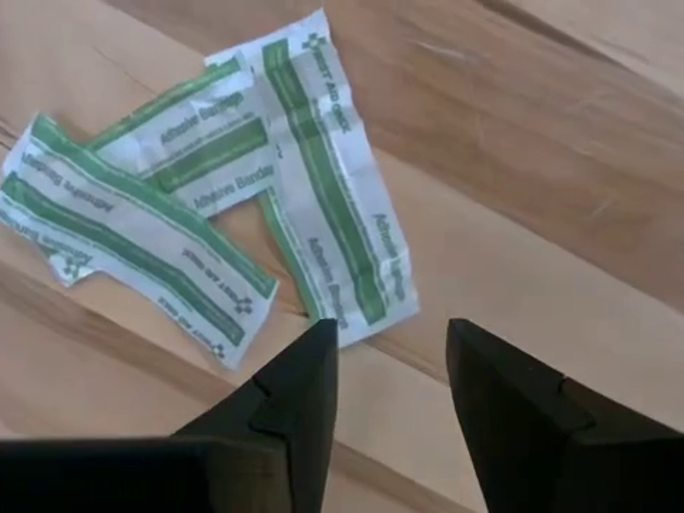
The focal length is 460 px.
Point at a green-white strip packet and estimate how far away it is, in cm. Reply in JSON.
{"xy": [71, 201], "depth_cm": 13.9}
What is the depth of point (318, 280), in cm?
13.6
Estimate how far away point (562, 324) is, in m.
0.130
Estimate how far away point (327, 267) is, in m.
0.134
